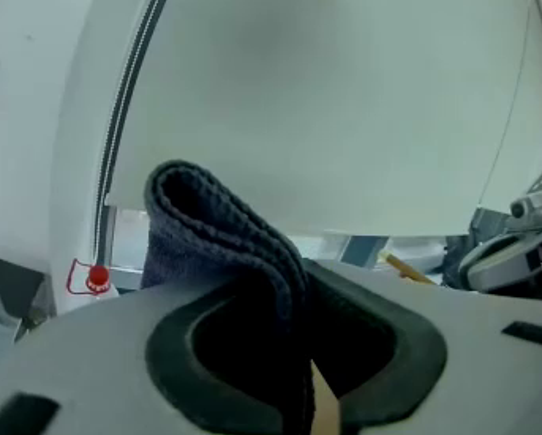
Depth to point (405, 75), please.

54.6 cm

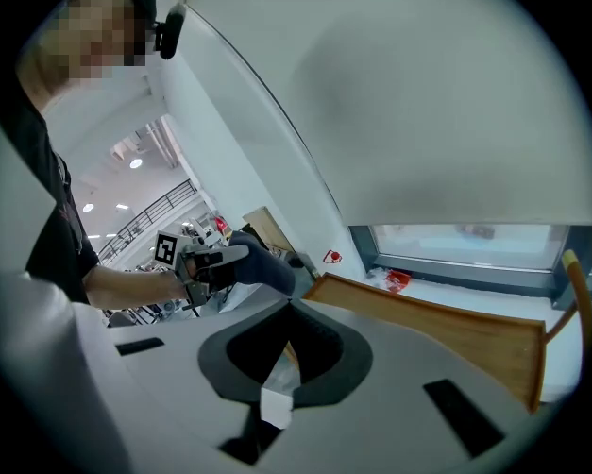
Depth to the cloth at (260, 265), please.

27.2 cm

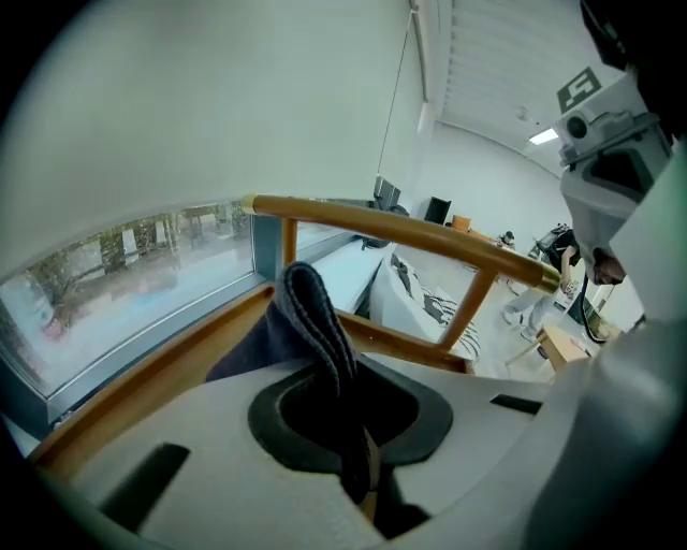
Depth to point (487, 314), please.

148.2 cm

